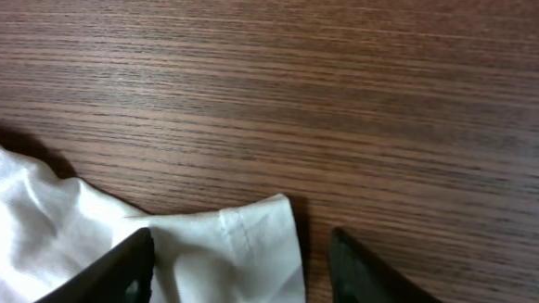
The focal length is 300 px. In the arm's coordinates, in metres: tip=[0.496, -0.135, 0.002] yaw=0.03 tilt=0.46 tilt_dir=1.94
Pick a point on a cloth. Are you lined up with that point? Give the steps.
Cloth: at (35, 223)
Spot straight below the gripper: (242, 241)
Offset right in the image ≈ -0.076 m
Offset up in the image ≈ 0.001 m
Image right, in the arm's axes = (cos(yaw), sin(yaw)) = (cos(0.03), sin(0.03)) = (1.000, 0.030)
Image up, in the arm's axes = (-sin(yaw), cos(yaw)) = (-0.030, 1.000)
Move = offset right × image right + offset up × image up = -0.076 × (1.000, 0.030) + 0.001 × (-0.030, 1.000) = (-0.076, -0.001) m
Goal = tip + move = (0.496, -0.135) + (-0.076, -0.001) = (0.420, -0.136) m
Length of the move = √((-0.076)² + (-0.001)²) = 0.076 m
Lined up (within 0.02 m)? 0.076 ≥ 0.02, so no
